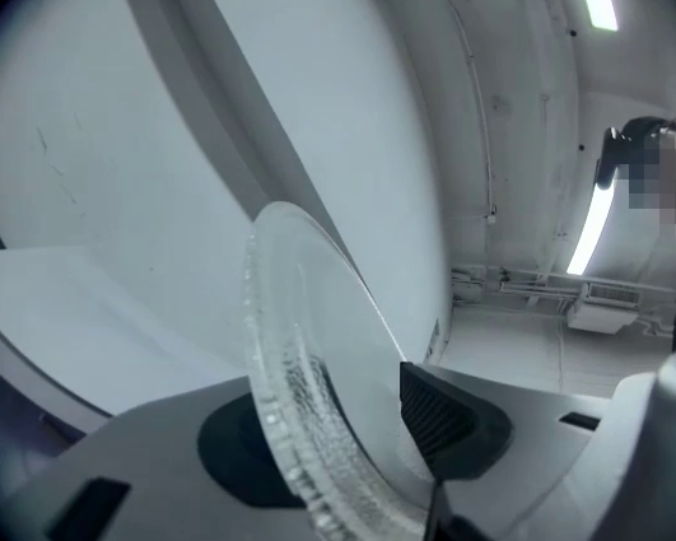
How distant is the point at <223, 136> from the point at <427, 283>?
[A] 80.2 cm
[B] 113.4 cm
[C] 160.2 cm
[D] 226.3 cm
[C] 160.2 cm
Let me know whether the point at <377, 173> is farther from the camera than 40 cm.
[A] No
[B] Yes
[B] Yes
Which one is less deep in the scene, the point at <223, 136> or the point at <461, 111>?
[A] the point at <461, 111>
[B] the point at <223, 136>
[B] the point at <223, 136>
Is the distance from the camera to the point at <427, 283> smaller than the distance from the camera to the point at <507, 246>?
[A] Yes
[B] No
[A] Yes
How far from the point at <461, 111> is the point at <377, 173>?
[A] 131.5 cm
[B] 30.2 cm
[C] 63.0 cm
[A] 131.5 cm
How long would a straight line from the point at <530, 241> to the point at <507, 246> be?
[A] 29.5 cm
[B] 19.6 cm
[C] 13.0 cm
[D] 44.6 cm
[A] 29.5 cm
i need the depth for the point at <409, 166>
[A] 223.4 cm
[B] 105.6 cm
[B] 105.6 cm
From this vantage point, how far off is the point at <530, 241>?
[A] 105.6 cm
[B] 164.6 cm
[B] 164.6 cm
